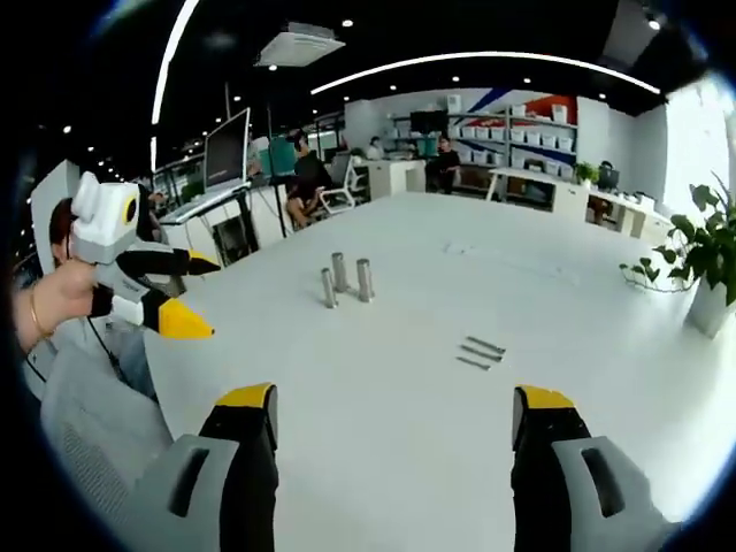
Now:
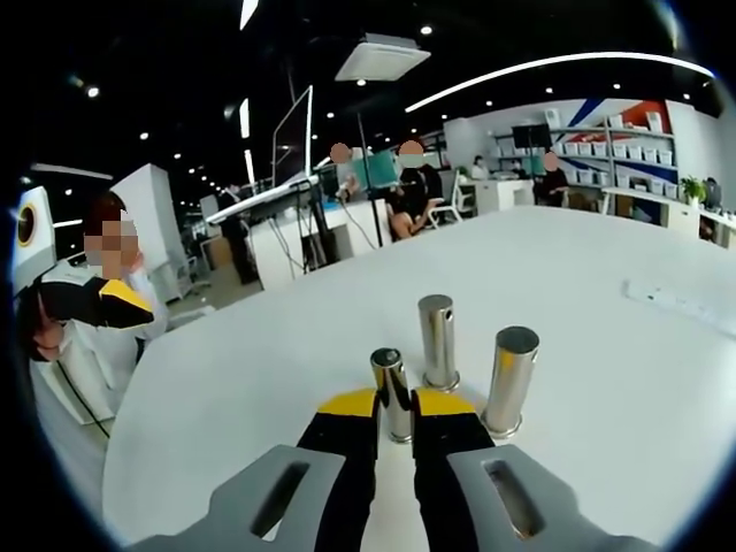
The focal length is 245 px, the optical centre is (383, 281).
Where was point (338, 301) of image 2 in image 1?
[282, 266]
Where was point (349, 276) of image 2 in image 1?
[282, 252]
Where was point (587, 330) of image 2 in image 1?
[411, 267]
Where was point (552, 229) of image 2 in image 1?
[415, 213]
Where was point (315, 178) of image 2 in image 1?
[250, 185]
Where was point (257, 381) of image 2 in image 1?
[257, 307]
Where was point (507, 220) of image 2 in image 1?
[385, 207]
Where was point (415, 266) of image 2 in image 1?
[322, 243]
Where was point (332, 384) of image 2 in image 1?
[297, 298]
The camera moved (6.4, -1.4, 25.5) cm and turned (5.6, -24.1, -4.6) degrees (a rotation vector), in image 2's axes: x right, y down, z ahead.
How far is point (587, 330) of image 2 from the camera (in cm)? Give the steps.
Match in image 1: (411, 267)
Lens distortion: too large to triangulate
Depth ≈ 15.9 cm
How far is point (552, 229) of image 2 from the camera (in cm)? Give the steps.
Match in image 1: (415, 213)
Lens distortion: too large to triangulate
Depth ≈ 45.9 cm
